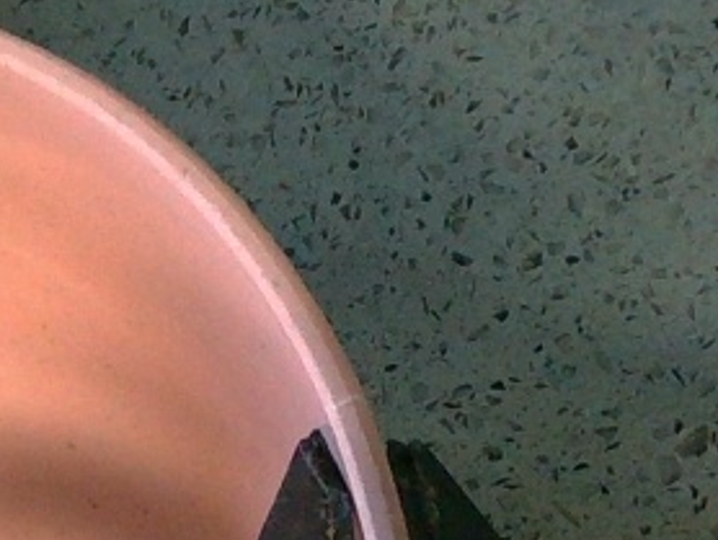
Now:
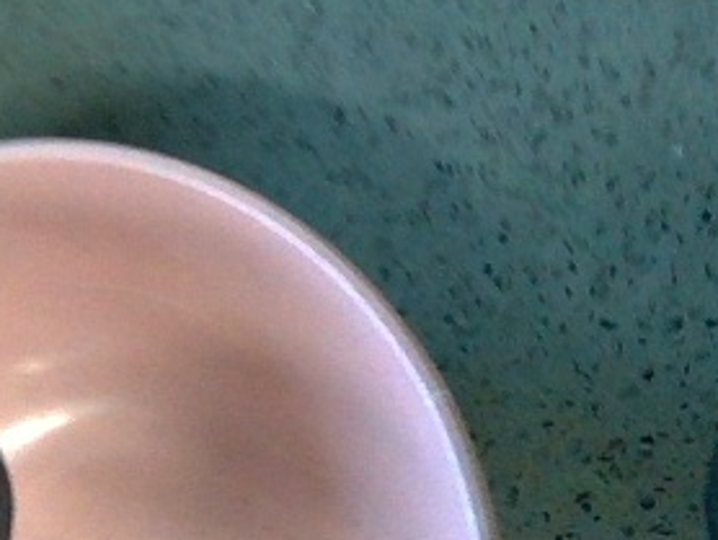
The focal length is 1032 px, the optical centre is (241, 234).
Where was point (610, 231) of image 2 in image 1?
[469, 158]
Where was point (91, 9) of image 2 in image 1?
out of view
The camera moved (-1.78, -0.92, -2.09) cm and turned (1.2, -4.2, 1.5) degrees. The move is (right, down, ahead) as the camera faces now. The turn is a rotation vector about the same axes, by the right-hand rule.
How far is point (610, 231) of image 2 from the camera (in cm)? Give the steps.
Same point in image 1: (469, 158)
Lens distortion: small
Corrected for the turn = (469, 158) rotated by (-1.2, 4.2, -1.5) degrees = (548, 171)
Shift in x = 548 - 610 = -62 px
Pixels from centre = 548 - 241 = 307 px
Depth = (focal length * move right - pixels from centre * move ahead) / shift = (1032 * (-1.78) - 307 * (-2.09)) / (-62) = (-1836.96 - (-641.63)) / (-62) = -1195.33 / (-62) = 19.3 cm
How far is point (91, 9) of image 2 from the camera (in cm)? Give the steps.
Same point in image 1: out of view, so can't triangulate
Depth by eye ≈ 23.1 cm
